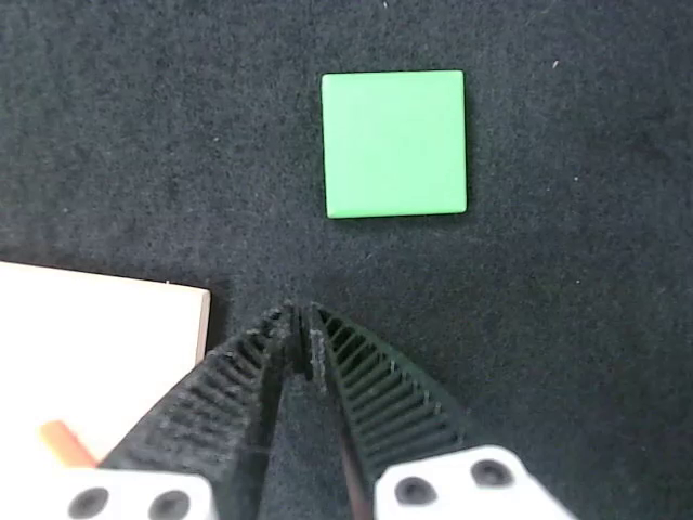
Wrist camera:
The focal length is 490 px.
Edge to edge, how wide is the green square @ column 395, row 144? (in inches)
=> Around 1.4 inches
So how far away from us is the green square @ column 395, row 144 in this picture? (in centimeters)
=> Around 12.5 centimeters
